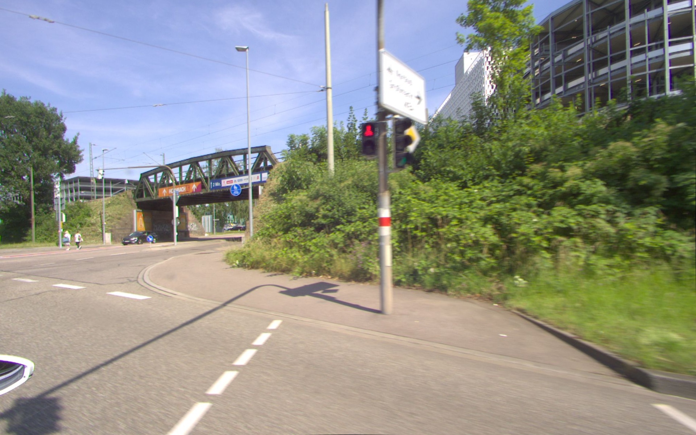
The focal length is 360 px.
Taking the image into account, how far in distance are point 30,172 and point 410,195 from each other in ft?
160

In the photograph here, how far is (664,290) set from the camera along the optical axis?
5099 millimetres

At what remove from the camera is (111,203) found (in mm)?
46002

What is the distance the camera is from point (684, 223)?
7273 millimetres

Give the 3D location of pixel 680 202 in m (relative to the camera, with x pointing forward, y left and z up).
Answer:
(7.44, -6.95, 0.43)

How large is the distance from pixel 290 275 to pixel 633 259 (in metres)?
7.99

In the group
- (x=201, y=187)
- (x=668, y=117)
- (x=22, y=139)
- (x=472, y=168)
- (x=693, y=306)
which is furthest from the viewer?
(x=22, y=139)

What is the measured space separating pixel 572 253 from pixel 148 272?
12.7 m

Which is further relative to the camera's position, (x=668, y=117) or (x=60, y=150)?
(x=60, y=150)

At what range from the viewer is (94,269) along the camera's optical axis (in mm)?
13777

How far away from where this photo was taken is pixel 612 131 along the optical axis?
36.7 feet

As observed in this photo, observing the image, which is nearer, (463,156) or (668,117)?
(668,117)

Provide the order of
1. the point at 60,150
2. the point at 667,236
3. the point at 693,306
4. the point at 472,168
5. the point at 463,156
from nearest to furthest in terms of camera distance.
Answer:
the point at 693,306, the point at 667,236, the point at 472,168, the point at 463,156, the point at 60,150

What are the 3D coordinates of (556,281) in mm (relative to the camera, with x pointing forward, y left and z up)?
(6381, -3726, -982)

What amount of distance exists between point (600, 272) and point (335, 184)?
25.3 feet

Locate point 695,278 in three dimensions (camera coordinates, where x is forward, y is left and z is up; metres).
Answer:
(5.92, -5.78, -0.87)

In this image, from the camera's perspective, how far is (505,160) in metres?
12.4

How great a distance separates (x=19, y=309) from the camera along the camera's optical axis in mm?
6795

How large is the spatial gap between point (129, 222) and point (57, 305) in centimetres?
4346

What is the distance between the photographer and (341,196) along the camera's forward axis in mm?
10928

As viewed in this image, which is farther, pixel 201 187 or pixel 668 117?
pixel 201 187

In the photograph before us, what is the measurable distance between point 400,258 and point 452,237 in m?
1.69

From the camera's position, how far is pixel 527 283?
6.81 metres
